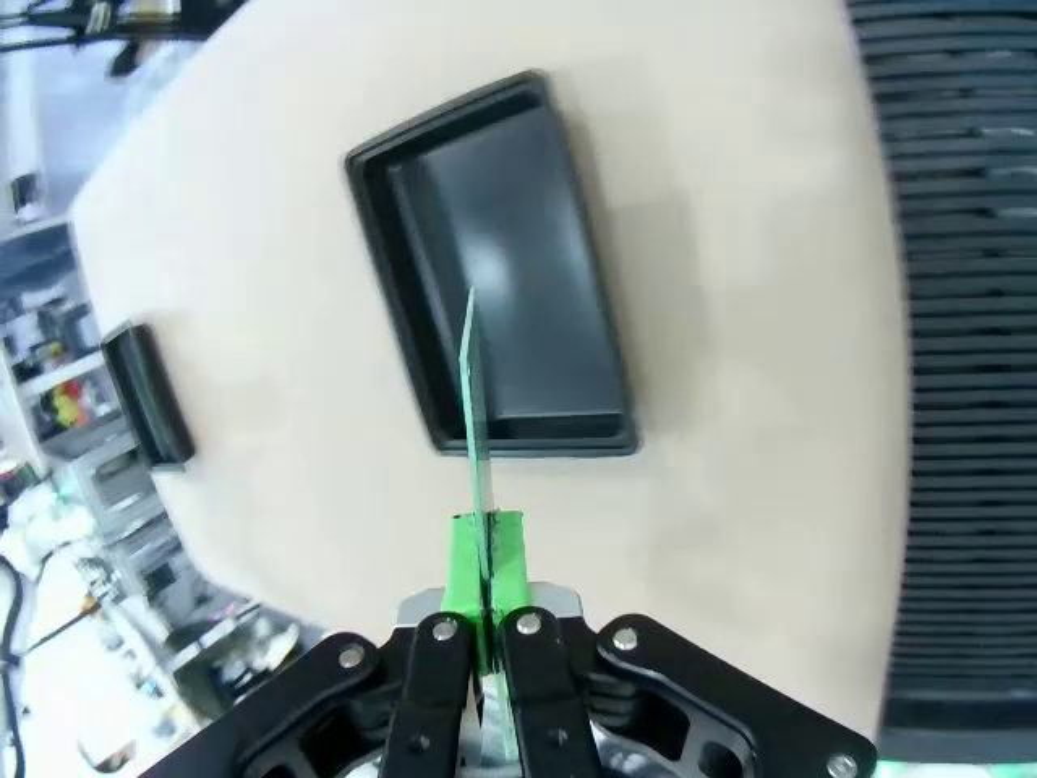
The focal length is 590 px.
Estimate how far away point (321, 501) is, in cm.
50.1
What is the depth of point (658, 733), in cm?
9.3
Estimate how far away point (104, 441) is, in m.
1.902
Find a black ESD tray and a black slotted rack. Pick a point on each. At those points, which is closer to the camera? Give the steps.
Black ESD tray: at (465, 193), depth ≈ 30.9 cm
Black slotted rack: at (948, 64), depth ≈ 15.4 cm
Comparison: 15.4 < 30.9
Closer: black slotted rack
